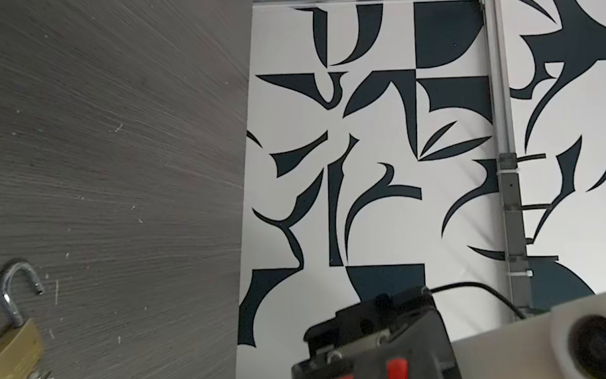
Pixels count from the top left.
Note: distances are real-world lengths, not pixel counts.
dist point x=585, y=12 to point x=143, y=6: 74 cm
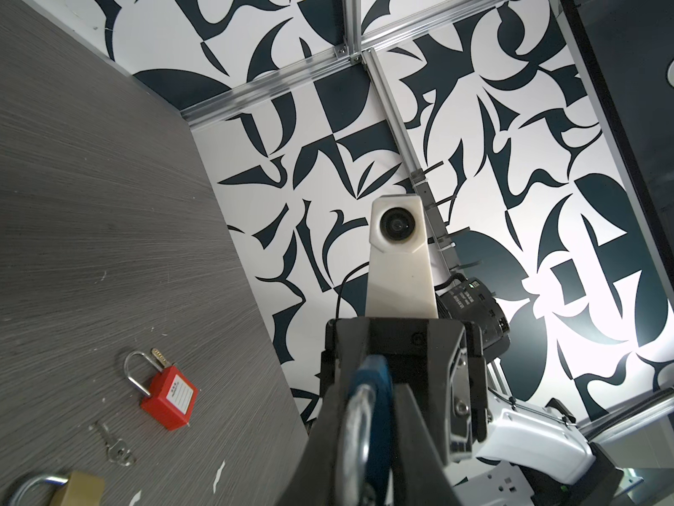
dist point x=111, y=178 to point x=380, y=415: 43 cm
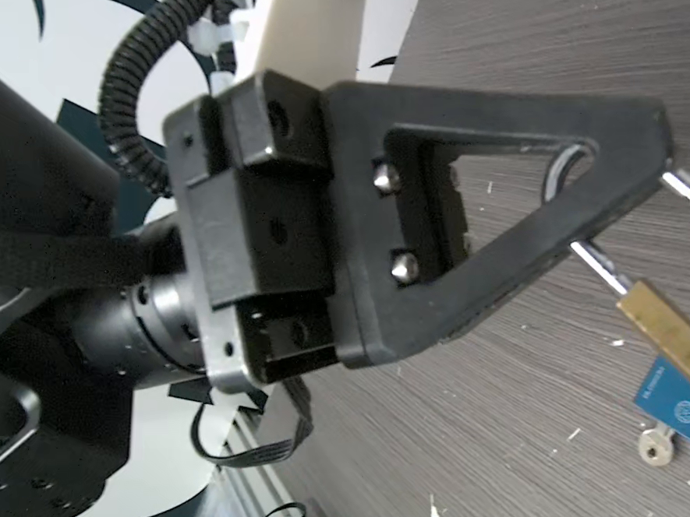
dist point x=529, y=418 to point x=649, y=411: 9 cm
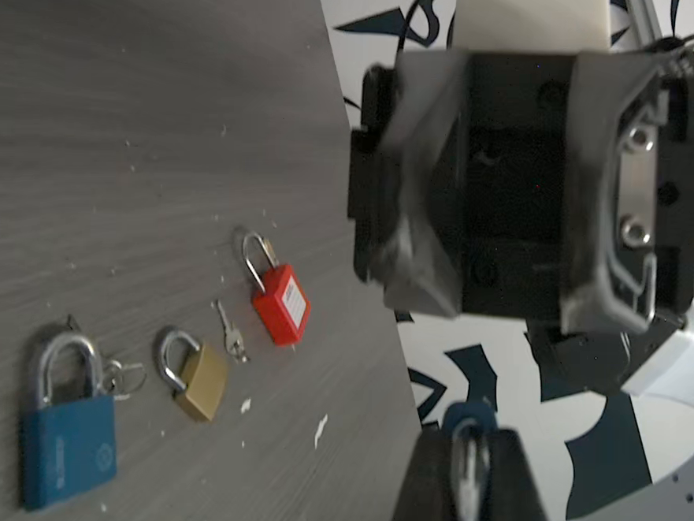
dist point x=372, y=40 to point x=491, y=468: 78 cm
